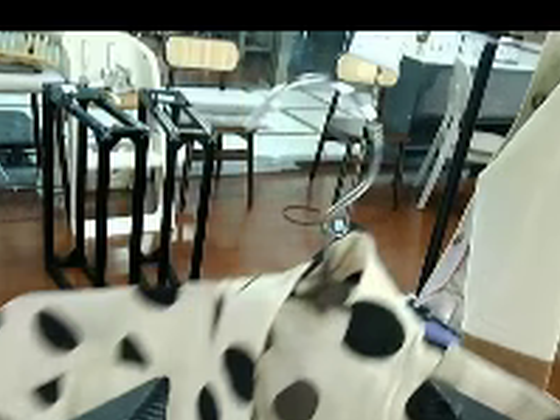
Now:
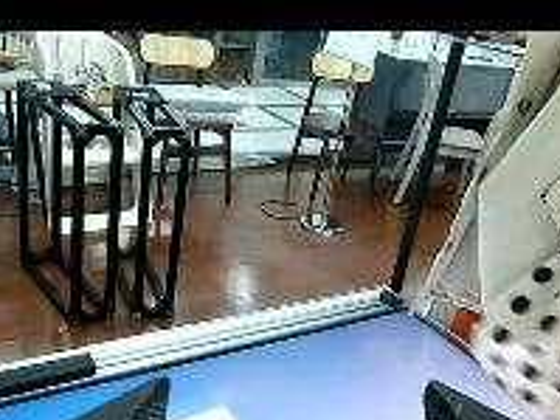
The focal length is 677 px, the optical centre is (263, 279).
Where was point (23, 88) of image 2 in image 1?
[49, 91]
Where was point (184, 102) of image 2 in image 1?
[208, 106]
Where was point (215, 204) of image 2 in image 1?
[237, 209]
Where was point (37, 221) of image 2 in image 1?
[62, 224]
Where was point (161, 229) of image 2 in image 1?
[184, 234]
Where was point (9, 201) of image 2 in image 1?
[35, 204]
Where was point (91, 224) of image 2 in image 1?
[114, 228]
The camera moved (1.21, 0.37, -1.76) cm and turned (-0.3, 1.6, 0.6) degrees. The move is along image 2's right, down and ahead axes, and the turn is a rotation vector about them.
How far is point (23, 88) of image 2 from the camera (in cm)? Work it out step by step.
Same point in image 1: (49, 91)
Lens distortion: small
Corrected for the turn = (49, 91) rotated by (0.3, -1.6, -0.6) degrees = (26, 88)
Shift in x = 26 - 23 = 3 px, too small to triangulate
Estimated depth: about 236.7 cm
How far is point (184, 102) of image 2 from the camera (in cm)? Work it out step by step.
Same point in image 1: (208, 106)
Lens distortion: small
Corrected for the turn = (208, 106) rotated by (0.3, -1.6, -0.6) degrees = (187, 102)
Shift in x = 187 - 184 = 3 px, too small to triangulate
Estimated depth: about 305.0 cm
